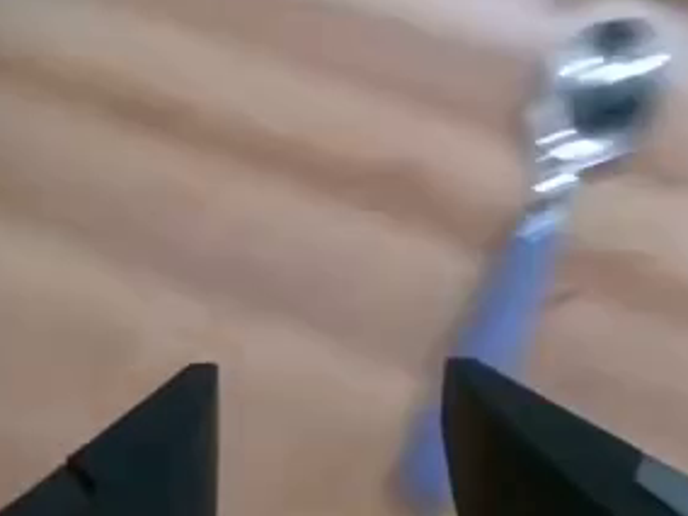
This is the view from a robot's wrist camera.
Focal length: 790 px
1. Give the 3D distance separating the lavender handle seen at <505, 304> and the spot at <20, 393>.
approx 14.7 cm
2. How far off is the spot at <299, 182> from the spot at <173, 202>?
Somewhere around 4.1 cm.
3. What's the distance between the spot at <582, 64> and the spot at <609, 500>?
It comes to 23.7 cm.
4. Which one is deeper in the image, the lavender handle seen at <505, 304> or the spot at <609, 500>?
My answer is the lavender handle seen at <505, 304>.
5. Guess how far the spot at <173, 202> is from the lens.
The spot at <173, 202> sits about 25.0 cm away.
